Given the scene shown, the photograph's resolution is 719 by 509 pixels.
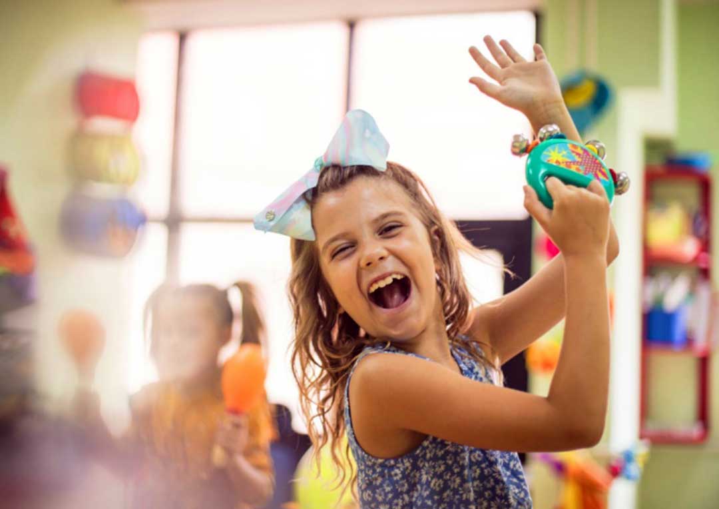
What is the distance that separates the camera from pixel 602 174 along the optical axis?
0.69 meters

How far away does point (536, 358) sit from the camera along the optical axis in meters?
2.52

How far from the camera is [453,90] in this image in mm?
3102

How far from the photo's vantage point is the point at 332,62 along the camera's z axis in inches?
128

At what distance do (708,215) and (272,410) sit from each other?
2.12 metres

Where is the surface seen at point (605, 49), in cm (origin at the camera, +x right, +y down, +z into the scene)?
(99, -82, 283)

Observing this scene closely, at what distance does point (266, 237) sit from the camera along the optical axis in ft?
10.8

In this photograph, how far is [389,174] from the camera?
895 mm

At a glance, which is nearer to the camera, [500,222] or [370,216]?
[370,216]

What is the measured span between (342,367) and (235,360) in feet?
5.77

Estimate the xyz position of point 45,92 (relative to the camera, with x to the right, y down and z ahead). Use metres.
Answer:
(-1.39, -0.72, 3.10)

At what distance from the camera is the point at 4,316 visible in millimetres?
2975

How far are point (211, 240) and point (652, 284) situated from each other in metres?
2.01

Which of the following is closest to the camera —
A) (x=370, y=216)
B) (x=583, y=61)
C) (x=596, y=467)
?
(x=370, y=216)

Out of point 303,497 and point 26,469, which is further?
point 26,469

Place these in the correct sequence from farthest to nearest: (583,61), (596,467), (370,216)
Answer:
1. (583,61)
2. (596,467)
3. (370,216)

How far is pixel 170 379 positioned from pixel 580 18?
7.19 feet

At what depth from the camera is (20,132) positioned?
3.06m

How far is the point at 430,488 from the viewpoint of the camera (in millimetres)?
762

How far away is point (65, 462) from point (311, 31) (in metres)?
2.25

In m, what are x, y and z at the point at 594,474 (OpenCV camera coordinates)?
(0.77, 0.72, 2.29)

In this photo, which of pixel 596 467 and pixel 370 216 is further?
pixel 596 467

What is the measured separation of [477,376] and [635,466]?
5.90 ft
